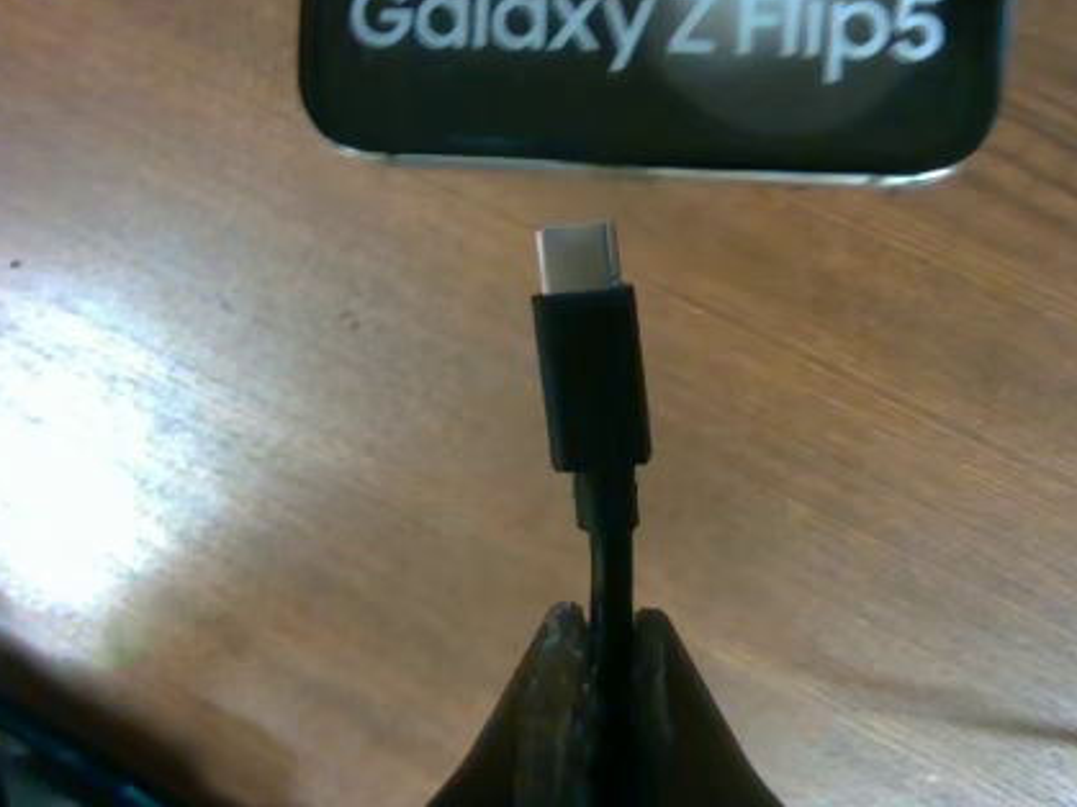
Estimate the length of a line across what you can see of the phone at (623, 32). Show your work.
True span ≈ 6.3 cm
Opposite edges: (302, 32), (1006, 32)
Apparent span = 1006 - 302 = 704 px
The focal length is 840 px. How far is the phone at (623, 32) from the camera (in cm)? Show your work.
Distance from the camera = focal length × true span / apparent span = 840 × 6.3 / 704 = 7.5 cm
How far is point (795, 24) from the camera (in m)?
0.07
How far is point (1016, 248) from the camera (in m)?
0.26
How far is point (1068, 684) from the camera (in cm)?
26.3
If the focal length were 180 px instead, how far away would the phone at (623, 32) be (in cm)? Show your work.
Distance from the camera = focal length × true span / apparent span = 180 × 6.3 / 704 = 1.6 cm
